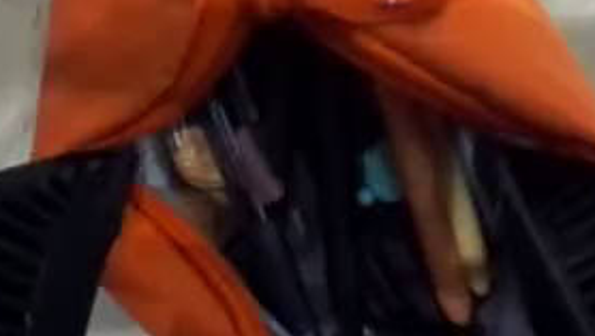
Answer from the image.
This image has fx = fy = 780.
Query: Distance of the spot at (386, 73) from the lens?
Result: 0.182 m
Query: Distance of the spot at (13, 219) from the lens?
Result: 0.170 m
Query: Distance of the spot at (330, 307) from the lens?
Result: 0.226 m
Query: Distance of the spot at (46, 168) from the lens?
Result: 0.181 m
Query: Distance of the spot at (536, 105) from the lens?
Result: 0.181 m
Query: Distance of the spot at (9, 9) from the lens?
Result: 0.249 m
